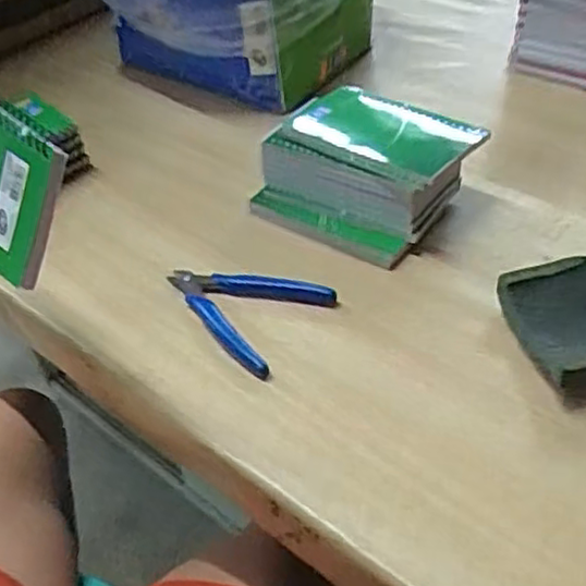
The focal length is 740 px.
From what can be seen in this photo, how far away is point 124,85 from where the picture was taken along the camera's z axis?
2.665ft

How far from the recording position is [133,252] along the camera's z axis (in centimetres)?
58.5

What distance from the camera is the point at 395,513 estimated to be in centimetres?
39.8

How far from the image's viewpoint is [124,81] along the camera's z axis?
816 millimetres

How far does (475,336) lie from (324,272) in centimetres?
12.0

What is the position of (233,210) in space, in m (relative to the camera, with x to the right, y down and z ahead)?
(-0.049, -0.067, 0.613)

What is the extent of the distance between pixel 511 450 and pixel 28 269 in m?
0.289

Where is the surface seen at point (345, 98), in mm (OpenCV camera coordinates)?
(50, -185, 734)

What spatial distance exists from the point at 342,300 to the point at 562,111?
31.5 cm

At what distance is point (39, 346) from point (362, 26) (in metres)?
0.418

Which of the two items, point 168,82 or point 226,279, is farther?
point 168,82

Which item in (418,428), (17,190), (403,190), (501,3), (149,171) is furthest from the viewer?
(501,3)

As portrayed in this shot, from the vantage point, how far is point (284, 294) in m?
0.534

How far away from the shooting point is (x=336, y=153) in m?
0.565

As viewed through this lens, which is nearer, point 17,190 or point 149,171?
point 17,190

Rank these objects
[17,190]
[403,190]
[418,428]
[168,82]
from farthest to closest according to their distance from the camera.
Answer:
[168,82], [403,190], [418,428], [17,190]

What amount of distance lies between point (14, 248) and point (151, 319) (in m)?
0.146

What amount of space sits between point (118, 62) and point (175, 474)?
2.810 feet

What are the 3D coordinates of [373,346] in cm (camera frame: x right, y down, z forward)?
(5.3, 3.6, 49.4)

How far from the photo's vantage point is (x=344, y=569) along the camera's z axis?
15.95 inches

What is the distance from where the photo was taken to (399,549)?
0.382 meters

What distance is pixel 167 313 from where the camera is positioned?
52.8 cm

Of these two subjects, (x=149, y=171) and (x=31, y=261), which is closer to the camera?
(x=31, y=261)
